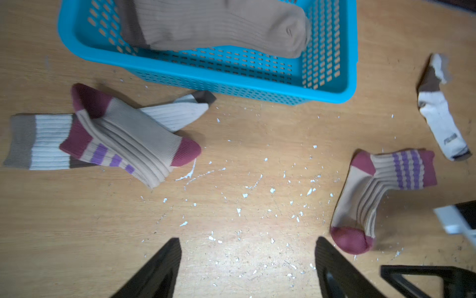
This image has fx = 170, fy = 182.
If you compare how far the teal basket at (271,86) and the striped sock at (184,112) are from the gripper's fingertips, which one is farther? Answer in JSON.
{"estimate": "striped sock"}

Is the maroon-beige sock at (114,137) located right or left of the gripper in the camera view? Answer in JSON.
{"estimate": "left"}

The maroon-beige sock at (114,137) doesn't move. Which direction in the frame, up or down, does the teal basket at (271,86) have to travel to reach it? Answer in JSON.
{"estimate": "down"}

